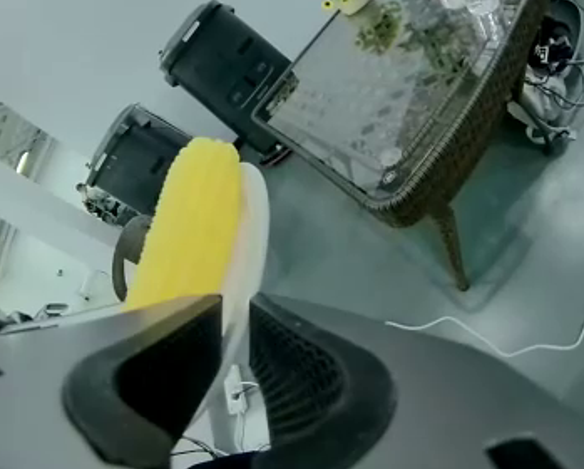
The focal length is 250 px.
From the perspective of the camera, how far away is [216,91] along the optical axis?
4.141ft

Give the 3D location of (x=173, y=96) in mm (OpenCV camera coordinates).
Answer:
(-894, -1045, 1591)

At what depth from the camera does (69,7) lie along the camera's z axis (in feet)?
2.89

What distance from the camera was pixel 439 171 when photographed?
1.023ft

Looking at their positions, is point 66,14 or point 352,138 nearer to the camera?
point 352,138

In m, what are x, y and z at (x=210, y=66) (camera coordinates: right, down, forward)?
(-0.437, -0.939, 1.157)

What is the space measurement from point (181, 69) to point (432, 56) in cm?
131.0

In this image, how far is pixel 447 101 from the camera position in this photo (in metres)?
0.32

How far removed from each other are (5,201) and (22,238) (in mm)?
3956

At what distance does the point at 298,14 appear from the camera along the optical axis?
162.2cm

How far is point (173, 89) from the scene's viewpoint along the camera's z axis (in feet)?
5.12

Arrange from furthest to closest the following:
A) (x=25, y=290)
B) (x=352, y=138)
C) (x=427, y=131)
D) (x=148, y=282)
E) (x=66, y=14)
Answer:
(x=25, y=290), (x=66, y=14), (x=352, y=138), (x=427, y=131), (x=148, y=282)

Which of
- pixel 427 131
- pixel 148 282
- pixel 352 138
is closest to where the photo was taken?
pixel 148 282

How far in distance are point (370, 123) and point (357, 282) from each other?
72.5 cm

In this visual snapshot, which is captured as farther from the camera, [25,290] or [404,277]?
[25,290]

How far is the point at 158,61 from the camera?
139.0 cm

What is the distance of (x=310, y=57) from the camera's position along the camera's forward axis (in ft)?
2.16

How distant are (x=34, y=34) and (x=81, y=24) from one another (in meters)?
0.42

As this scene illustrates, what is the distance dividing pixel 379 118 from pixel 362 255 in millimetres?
718

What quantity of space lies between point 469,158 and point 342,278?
79.4 centimetres

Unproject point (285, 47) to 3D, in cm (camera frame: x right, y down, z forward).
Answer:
(0.2, -155.3, 177.0)

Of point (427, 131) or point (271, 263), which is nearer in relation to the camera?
point (427, 131)

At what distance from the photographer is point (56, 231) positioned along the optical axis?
46.75 inches
